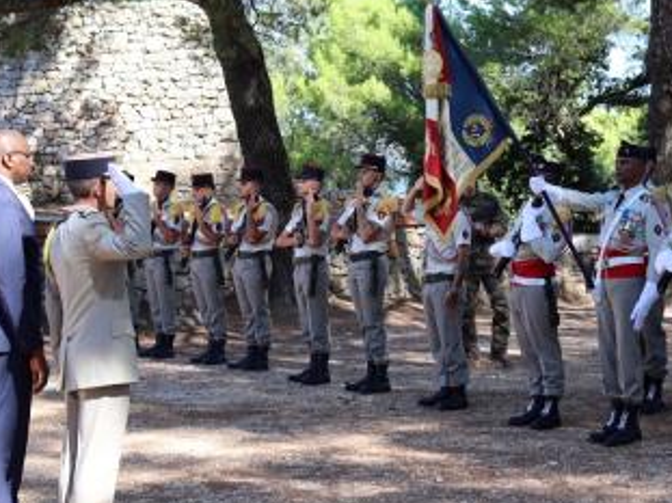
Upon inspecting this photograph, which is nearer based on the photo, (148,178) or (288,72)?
(148,178)

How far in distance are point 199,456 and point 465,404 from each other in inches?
95.0

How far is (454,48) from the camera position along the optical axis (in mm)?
9377

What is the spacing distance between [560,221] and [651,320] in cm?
101

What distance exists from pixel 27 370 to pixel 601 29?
18.5 metres

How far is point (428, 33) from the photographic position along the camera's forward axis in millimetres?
9394

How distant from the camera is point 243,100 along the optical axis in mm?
17845

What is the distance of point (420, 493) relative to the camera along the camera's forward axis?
7.19 meters

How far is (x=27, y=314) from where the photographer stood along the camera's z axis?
243 inches

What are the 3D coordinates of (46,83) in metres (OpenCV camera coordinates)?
(-5.45, -3.20, 26.56)

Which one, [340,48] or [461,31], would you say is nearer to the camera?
[461,31]

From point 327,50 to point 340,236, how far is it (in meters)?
22.7

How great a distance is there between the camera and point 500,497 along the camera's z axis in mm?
6988

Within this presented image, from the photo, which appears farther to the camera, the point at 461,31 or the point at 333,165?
the point at 333,165

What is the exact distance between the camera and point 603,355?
8.88 metres

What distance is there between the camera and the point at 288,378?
12168 millimetres

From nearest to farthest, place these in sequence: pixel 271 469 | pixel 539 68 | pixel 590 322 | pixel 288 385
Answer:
pixel 271 469, pixel 288 385, pixel 590 322, pixel 539 68

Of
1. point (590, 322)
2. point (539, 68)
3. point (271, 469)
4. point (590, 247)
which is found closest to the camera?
point (271, 469)

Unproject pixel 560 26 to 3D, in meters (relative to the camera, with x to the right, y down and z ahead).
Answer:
(3.84, -3.85, 23.13)

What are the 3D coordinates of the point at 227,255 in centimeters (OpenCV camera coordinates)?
(-134, 5, 1735)

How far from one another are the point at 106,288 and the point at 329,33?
91.2 ft

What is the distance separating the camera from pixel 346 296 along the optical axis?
1905 cm

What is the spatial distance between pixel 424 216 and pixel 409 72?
2127 centimetres
